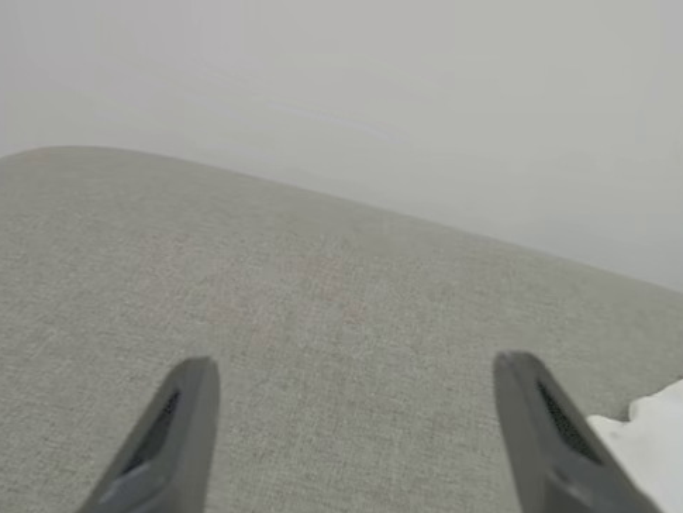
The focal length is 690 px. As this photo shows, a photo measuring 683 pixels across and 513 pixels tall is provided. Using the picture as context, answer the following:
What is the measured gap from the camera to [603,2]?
0.54m

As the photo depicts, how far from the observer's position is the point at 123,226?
1.337 feet

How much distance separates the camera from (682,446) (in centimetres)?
29.0

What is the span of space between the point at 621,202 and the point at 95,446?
0.51 metres

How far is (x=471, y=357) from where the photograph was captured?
0.33 m

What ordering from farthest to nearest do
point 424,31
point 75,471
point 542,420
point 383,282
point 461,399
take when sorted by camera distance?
point 424,31 > point 383,282 > point 461,399 > point 75,471 > point 542,420

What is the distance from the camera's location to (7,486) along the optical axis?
236mm

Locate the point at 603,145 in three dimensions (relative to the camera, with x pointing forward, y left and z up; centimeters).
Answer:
(59.1, -22.7, 9.6)

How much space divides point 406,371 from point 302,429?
0.204 feet

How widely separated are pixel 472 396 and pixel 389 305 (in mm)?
75

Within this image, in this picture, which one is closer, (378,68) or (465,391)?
(465,391)

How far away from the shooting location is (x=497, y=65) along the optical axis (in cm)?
57.5

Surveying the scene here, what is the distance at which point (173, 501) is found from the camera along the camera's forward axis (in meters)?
0.08

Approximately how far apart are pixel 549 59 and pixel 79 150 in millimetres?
377

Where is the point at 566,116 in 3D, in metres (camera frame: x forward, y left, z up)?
(0.585, -0.193, 0.120)

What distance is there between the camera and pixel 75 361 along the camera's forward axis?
290 millimetres

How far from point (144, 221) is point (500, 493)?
259 millimetres

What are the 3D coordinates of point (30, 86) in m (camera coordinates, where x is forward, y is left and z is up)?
(0.652, 0.287, 0.158)

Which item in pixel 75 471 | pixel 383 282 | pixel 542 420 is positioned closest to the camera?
pixel 542 420

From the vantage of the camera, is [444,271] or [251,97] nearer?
[444,271]

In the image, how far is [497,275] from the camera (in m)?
0.41

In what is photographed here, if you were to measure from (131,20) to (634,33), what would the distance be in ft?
1.38

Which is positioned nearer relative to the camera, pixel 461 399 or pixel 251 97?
pixel 461 399
